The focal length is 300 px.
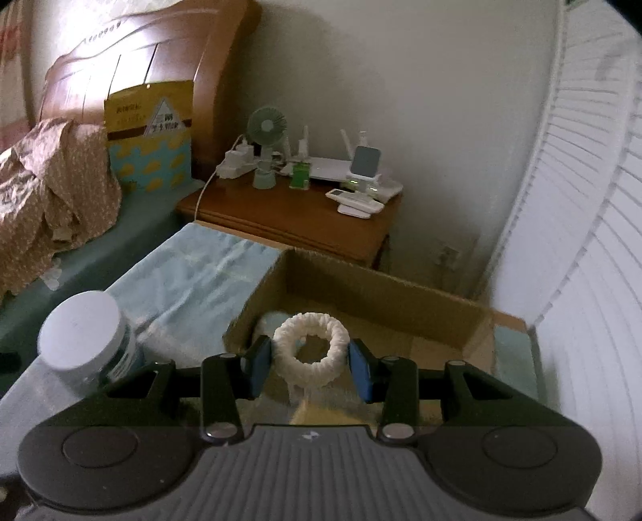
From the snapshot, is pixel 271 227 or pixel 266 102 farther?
pixel 266 102

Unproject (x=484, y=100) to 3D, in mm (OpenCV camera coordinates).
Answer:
(457, -469, 598)

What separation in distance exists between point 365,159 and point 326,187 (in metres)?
0.161

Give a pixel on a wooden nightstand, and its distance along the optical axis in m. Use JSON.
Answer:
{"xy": [297, 212], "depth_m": 0.654}

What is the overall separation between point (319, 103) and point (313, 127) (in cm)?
7.8

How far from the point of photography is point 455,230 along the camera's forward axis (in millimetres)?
849

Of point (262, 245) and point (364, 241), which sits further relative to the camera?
point (364, 241)

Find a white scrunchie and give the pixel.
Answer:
(311, 349)

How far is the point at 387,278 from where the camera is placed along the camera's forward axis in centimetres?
29.4

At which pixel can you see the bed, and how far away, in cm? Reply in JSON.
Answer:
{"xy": [150, 212], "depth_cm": 65.5}

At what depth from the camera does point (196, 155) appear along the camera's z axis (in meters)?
0.783

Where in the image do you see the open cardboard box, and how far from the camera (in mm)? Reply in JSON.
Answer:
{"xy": [401, 298], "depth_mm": 298}

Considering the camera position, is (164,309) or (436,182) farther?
(436,182)

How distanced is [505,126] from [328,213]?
55.7 cm

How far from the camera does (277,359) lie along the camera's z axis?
12.7 cm

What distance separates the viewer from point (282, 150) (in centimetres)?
83.0

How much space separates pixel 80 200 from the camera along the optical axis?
1.895 ft

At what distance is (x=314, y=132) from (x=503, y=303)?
2.363ft

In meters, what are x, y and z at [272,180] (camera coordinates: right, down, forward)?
(-0.105, -0.247, 0.741)

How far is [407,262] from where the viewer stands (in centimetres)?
98.2

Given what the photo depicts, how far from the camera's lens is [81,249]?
0.528 m
